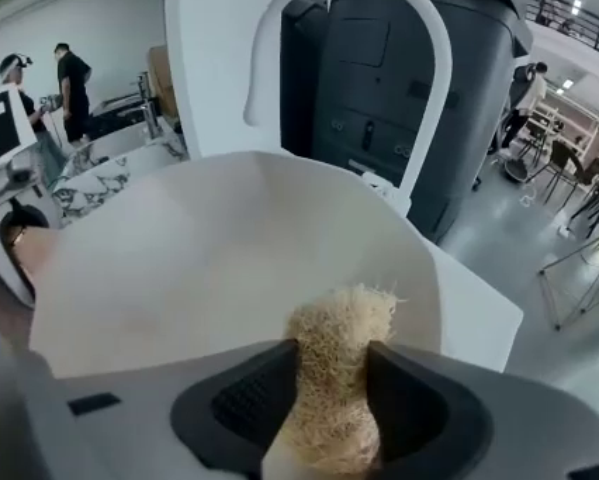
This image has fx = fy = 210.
(1) Find the depth of pixel (x=460, y=183). Measure in inches.
Solution: From the viewpoint of this photo, pixel (x=460, y=183) is 18.9 in away.
(2) Need the farther of pixel (x=445, y=138) and pixel (x=339, y=308) from the camera.
Solution: Looking at pixel (x=445, y=138) and pixel (x=339, y=308), the one further back is pixel (x=445, y=138).
(3) Tell me the distance from the viewpoint to pixel (x=400, y=375). Measure in inches.
Solution: The range from the camera to pixel (x=400, y=375) is 2.6 in.
(4) Q: distance between pixel (x=445, y=138) and pixel (x=260, y=368)? Measure in inches.
Solution: The segment joining pixel (x=445, y=138) and pixel (x=260, y=368) has a length of 22.7 in.
(5) how much further is pixel (x=509, y=216) than pixel (x=260, y=368) from the cam
Measure in inches.
Solution: Subtracting the depth of pixel (x=260, y=368) from that of pixel (x=509, y=216) gives 49.1 in.
(6) Is pixel (x=452, y=363) less than 1.5 in out from the lens? Yes or no?
Solution: no
(7) If you stretched a string from pixel (x=339, y=308) straight to pixel (x=400, y=375), how long would it be? Measure in inches.
Solution: The distance from pixel (x=339, y=308) to pixel (x=400, y=375) is 1.7 in.
